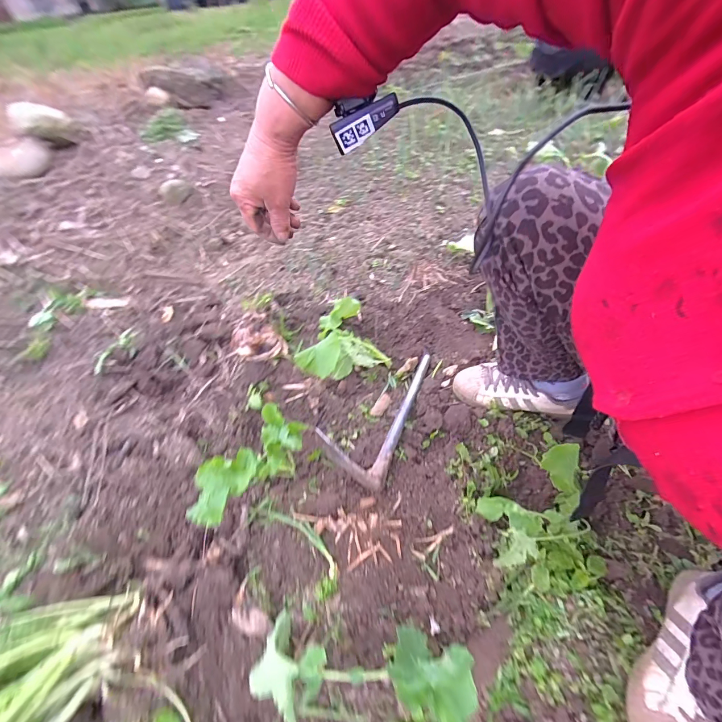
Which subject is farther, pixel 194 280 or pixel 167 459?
pixel 194 280

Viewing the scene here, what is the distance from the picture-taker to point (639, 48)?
0.517 feet

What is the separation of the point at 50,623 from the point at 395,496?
46.5 centimetres

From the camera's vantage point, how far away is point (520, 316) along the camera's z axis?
407mm

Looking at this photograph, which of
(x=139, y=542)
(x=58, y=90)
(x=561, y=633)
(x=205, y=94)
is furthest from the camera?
(x=205, y=94)

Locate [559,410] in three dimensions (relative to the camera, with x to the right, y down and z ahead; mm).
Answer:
(349, 87, 584)

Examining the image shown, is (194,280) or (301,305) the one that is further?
(194,280)

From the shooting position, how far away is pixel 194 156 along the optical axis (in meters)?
1.428

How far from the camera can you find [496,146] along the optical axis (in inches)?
59.57

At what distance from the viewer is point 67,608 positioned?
1.384 ft

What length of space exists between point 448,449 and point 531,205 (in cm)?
41.0

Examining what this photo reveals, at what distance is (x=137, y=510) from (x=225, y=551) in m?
0.184

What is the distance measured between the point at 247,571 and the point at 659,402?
53.4cm

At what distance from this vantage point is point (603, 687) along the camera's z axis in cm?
36.0

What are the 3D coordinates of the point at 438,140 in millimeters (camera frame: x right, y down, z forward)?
(363, -1042, 1569)

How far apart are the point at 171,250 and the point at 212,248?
0.134m

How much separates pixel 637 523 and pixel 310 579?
48.4 cm

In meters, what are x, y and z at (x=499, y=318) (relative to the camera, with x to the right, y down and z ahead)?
(0.204, -0.062, 0.489)

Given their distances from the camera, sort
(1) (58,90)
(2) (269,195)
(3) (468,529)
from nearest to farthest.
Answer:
(2) (269,195) < (3) (468,529) < (1) (58,90)

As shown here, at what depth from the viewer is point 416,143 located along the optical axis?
154.0 cm

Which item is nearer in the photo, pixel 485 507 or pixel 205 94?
pixel 485 507

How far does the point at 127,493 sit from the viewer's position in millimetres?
560

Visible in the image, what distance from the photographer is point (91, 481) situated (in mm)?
554
